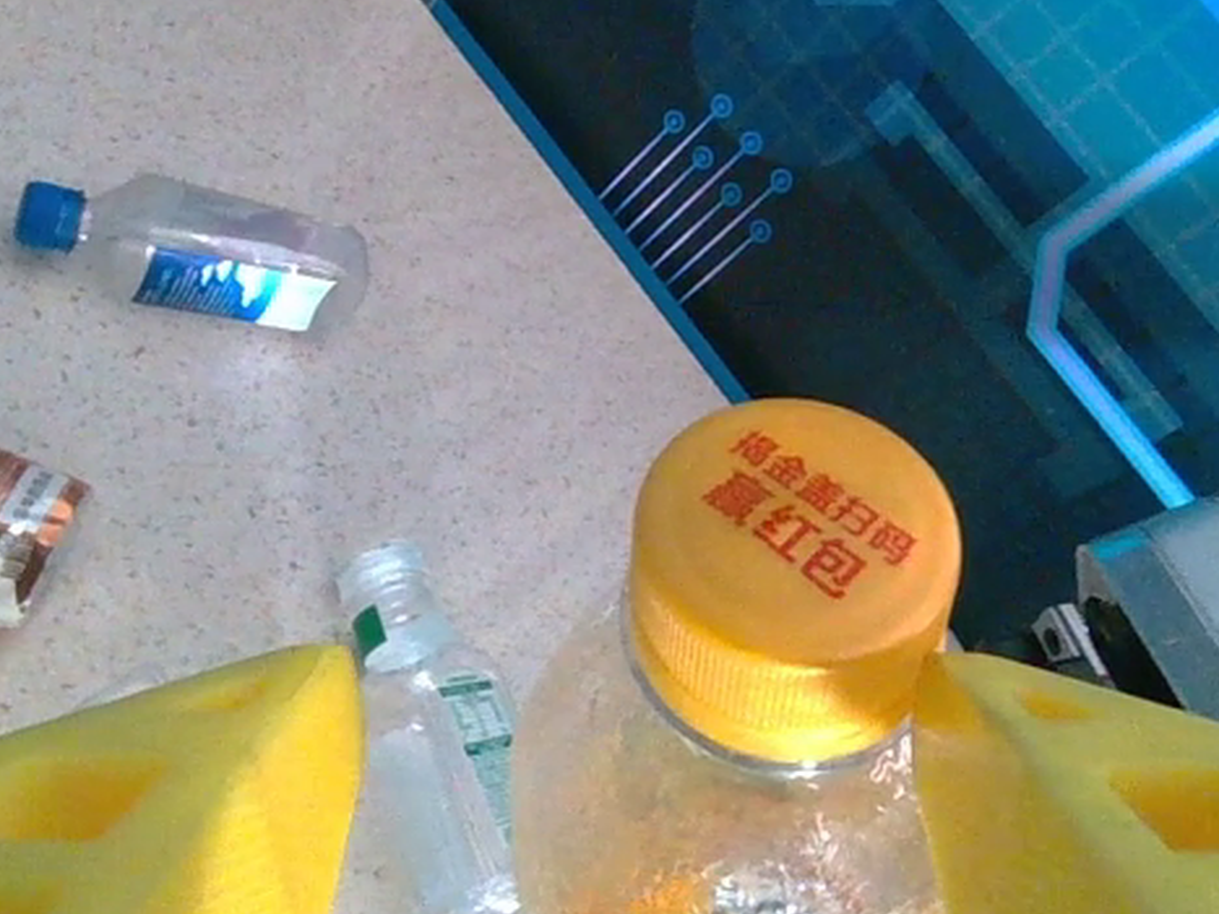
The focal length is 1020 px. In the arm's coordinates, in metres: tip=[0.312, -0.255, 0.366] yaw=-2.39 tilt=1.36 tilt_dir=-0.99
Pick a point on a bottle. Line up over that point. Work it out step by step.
Bottle: pixel (165, 243)
Going straight down, the gripper lands at: (633, 704)
Offset right in the image ≈ -0.051 m
Offset up in the image ≈ 0.327 m
Image right, in the arm's axes = (cos(yaw), sin(yaw)) = (cos(-2.39), sin(-2.39)) = (-0.731, -0.683)
Image up, in the arm's axes = (-sin(yaw), cos(yaw)) = (0.683, -0.731)
Move = offset right · image right + offset up · image up = -0.051 · (-0.731, -0.683) + 0.327 · (0.683, -0.731) = (0.261, -0.204) m
Goal = tip + move = (0.312, -0.255) + (0.261, -0.204) = (0.573, -0.459) m
Length of the move = √(0.261² + (-0.204)²) = 0.331 m
Lined up before moving (within 0.02 m)? 0.331 ≥ 0.02, so no
